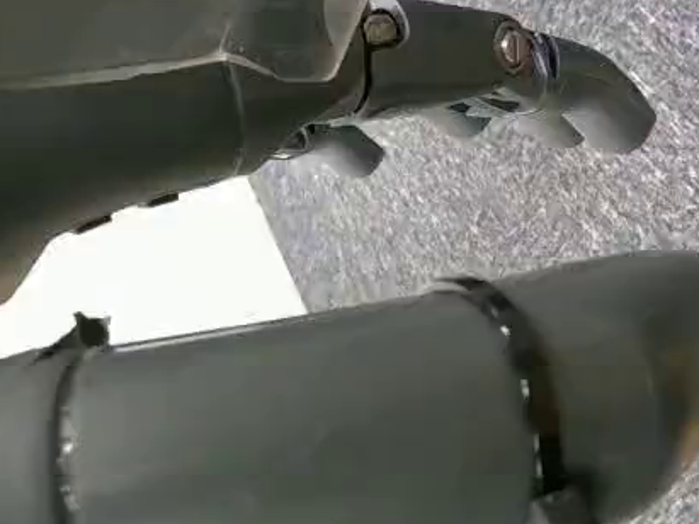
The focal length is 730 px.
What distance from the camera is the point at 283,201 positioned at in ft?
4.064

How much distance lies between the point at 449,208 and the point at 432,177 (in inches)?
1.87

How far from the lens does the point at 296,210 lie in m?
1.191

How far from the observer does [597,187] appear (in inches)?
26.45

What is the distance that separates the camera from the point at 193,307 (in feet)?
3.612

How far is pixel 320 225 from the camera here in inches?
44.40

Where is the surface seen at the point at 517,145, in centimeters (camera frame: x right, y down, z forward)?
(17.8, -12.3, 76.0)

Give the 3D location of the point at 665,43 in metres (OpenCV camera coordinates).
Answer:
(0.269, -0.188, 0.598)

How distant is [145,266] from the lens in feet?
3.694

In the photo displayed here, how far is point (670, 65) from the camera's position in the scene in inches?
23.41

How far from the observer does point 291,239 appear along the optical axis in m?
1.214

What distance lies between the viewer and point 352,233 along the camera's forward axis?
105.1cm

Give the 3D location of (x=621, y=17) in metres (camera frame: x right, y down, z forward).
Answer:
(0.243, -0.219, 0.635)
